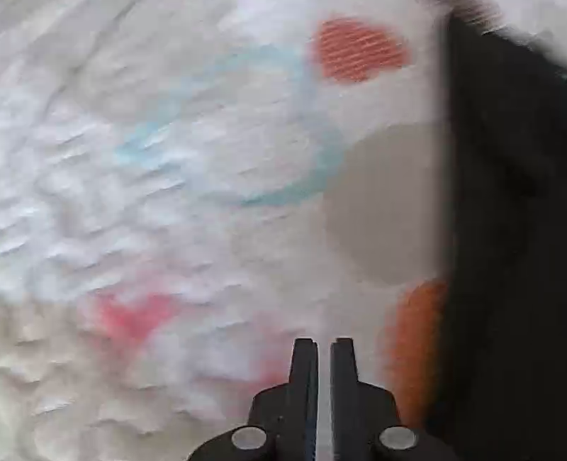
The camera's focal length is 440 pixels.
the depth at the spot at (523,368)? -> 0.149 m
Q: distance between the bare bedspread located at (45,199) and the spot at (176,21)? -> 0.122 m
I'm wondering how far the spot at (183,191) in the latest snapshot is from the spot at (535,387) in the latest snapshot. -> 0.162 m
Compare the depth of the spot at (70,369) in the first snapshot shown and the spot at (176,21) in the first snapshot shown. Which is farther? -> The spot at (176,21) in the first snapshot shown
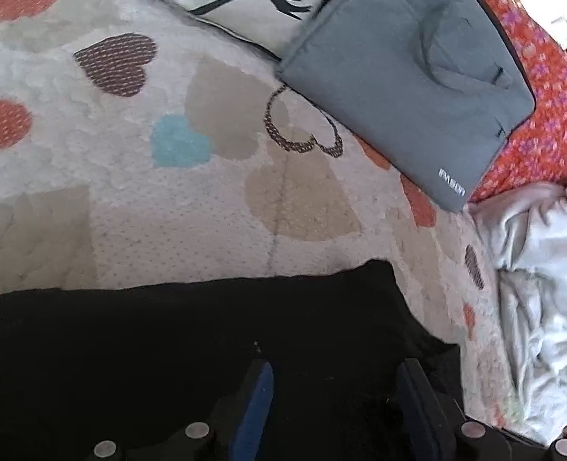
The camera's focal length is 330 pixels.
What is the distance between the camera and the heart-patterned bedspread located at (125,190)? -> 0.184 m
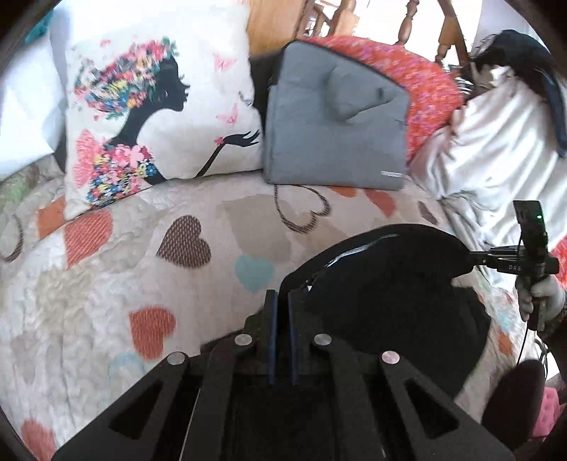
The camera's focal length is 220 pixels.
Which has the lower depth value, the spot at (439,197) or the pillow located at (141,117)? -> The pillow located at (141,117)
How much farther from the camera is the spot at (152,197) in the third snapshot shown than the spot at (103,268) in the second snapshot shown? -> 0.133 m
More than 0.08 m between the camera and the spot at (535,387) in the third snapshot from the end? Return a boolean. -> True
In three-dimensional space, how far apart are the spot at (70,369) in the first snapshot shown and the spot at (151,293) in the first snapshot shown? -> 0.039 m
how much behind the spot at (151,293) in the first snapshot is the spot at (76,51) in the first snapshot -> 0.043 m
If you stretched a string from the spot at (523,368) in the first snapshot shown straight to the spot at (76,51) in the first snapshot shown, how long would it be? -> 0.251 m
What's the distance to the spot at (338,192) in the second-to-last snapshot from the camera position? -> 0.309 m
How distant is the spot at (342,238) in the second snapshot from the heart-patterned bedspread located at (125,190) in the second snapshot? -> 0.177 m
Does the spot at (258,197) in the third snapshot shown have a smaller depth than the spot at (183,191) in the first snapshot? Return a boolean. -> False
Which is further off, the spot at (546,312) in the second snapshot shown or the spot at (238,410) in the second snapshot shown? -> The spot at (546,312) in the second snapshot shown
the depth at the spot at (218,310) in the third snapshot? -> 0.231 m
